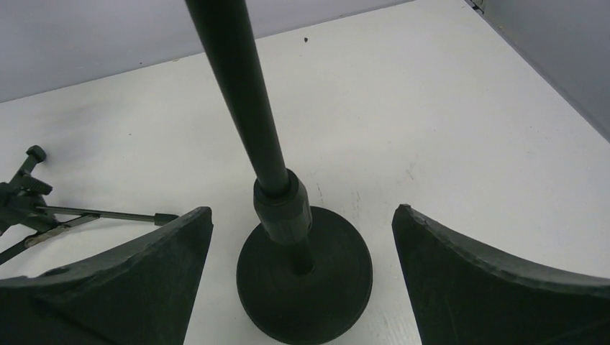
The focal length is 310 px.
Straight-line range from the fingertips to the round-based black stand at <306, 307>: 115 mm.
The small tripod stand at <26, 211> is at a depth of 236 mm.
The black pole at <221, 19> sits 98 mm from the gripper's fingertips.
With respect to the gripper tips, the lateral displacement of the small tripod stand at <26, 211> is 213 mm to the left.
